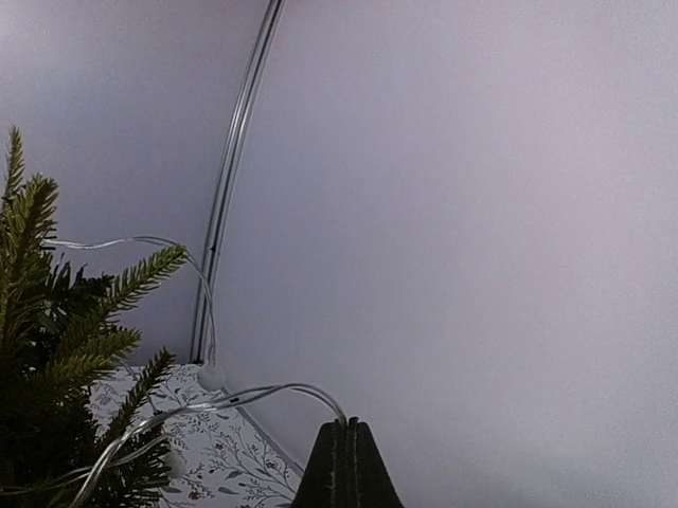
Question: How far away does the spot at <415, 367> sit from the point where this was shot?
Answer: 16.4 inches

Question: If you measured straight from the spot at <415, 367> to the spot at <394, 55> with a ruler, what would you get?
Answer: 17.1 inches

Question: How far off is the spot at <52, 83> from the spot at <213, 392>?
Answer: 28.1 inches

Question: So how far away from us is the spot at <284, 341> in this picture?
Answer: 23.8 inches

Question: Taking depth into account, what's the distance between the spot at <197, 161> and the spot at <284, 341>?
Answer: 17.6 inches

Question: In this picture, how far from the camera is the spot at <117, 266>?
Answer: 26.6 inches

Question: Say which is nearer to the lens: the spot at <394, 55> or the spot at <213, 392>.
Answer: The spot at <394, 55>

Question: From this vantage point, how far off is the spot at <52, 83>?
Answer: 19.3 inches

